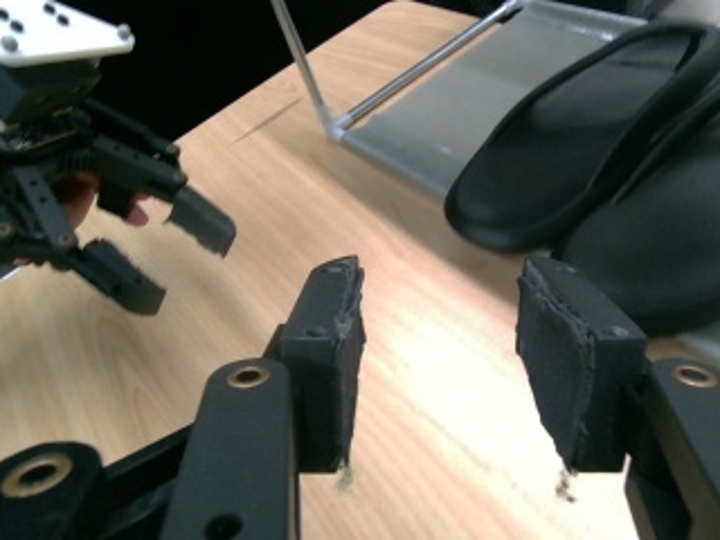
Taking 140 millimetres as the threshold, is pixel column 406, row 518 beyond it from the camera? Answer yes or no. yes
Which is closer to where the photo was taken from, pixel column 172, row 158 or pixel column 37, row 410? pixel column 172, row 158
Could you work out the distance between pixel column 124, row 487 and pixel column 172, row 158? Roughly is fine. Say it as you would aloud. two hundred fifty-three millimetres
Tell me how far into the scene pixel column 124, row 487 sits, measured from the camera. Roughly is fine. Say it as you would aloud. sixty-four millimetres
Depth reading at pixel column 226, row 122? Roughly is fine. Say it as you would aloud. five hundred thirty-six millimetres
Which is farther from the spot the photo was taken from, pixel column 115, row 295 or pixel column 363, row 165? pixel column 363, row 165
Distance from pixel column 363, row 165 to pixel column 226, row 122? Roughly is fine. Say it as you would aloud. one hundred ninety-eight millimetres
